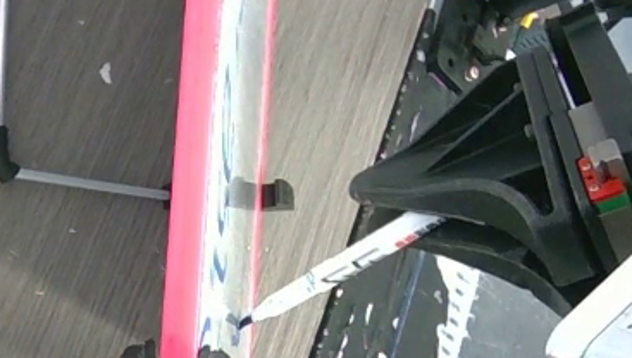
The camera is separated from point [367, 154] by 19.9 inches.
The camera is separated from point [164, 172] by 15.4 inches.
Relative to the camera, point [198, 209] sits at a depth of 4.8 inches.
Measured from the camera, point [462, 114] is 11.5 inches away.
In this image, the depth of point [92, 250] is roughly 13.9 inches.
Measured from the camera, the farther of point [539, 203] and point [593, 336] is point [539, 203].
